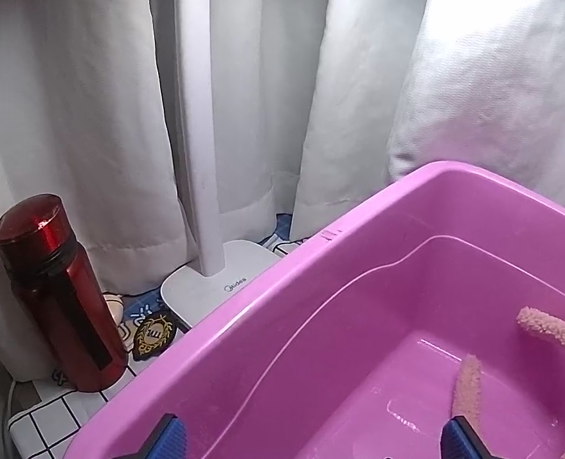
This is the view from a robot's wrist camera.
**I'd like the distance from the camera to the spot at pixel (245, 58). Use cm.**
It's 35.6 cm away.

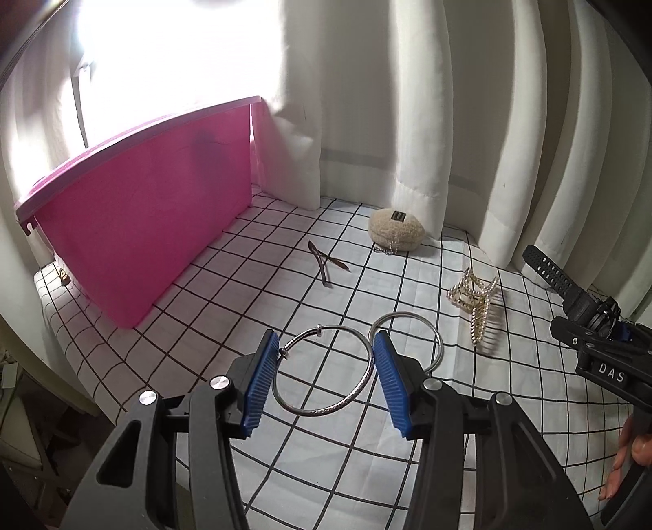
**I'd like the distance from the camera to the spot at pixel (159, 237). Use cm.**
It's 22.2 cm away.

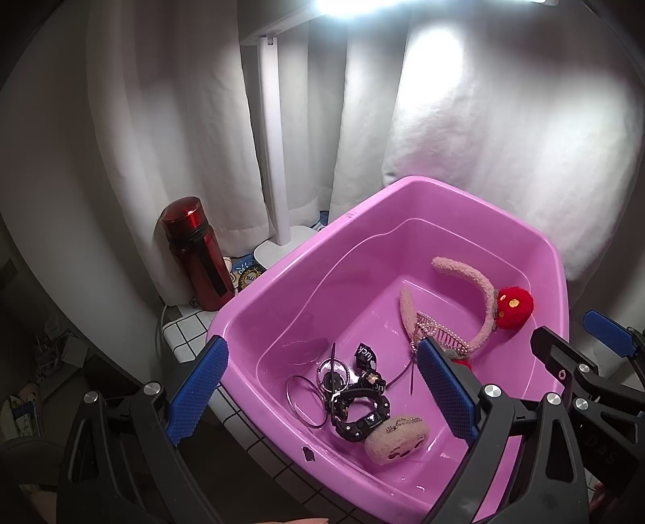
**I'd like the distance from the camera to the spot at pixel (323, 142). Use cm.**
It's 45.4 cm away.

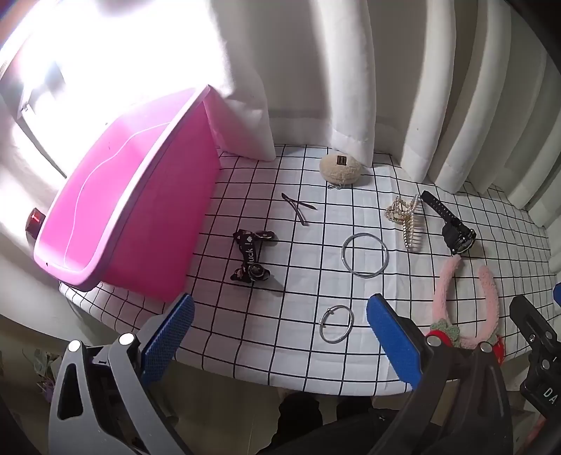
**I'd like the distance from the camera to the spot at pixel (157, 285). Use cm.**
It's 23.5 cm away.

